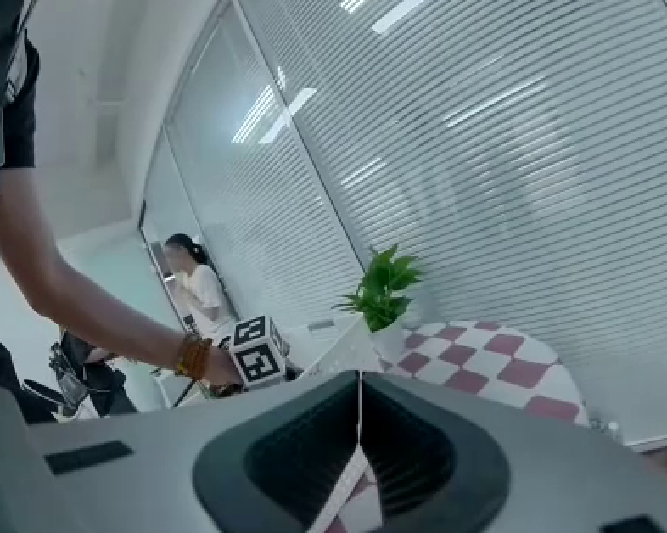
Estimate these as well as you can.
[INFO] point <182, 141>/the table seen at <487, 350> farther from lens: Point <182, 141>
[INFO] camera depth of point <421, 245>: 686 mm
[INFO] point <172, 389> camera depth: 1465 mm
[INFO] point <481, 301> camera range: 623 mm
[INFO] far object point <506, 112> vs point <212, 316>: Point <212, 316>
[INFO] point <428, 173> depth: 599 mm
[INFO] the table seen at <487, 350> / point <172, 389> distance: 1789 mm
